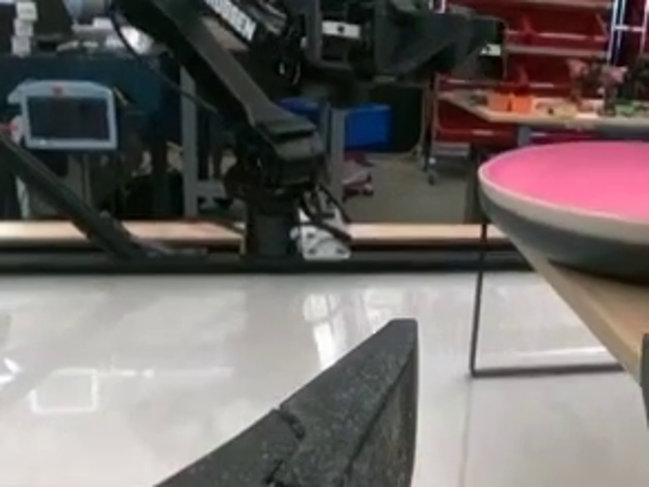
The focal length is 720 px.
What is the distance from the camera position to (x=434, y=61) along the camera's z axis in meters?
0.554

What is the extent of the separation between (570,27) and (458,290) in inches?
130.48

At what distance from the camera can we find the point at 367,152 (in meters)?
4.006

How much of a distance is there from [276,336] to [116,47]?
7.466 feet

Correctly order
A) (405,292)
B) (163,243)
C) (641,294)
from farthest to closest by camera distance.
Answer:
(163,243), (405,292), (641,294)

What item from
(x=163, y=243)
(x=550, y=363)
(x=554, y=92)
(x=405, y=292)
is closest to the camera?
(x=550, y=363)

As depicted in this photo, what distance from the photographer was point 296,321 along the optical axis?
2.145 ft

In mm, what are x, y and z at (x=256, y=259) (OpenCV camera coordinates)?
(-66, 15, 762)

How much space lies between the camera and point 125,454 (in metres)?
0.478

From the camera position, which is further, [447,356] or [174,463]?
[447,356]

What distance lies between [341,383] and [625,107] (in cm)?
344.2

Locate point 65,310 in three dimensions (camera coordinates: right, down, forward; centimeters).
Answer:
(-22.1, 5.7, 67.7)

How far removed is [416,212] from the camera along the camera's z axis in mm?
3454

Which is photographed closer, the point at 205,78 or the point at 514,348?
the point at 514,348

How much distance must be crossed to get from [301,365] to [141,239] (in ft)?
0.952

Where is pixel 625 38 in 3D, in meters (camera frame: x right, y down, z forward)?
(1.626, -1.110, 3.657)

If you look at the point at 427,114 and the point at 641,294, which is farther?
the point at 427,114

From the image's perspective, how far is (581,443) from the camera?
0.478 metres

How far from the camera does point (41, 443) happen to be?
49.0cm

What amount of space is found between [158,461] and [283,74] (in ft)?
1.230

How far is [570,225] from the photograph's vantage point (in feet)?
1.157

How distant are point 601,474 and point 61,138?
2.431 meters

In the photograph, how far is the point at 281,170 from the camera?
2.359 feet
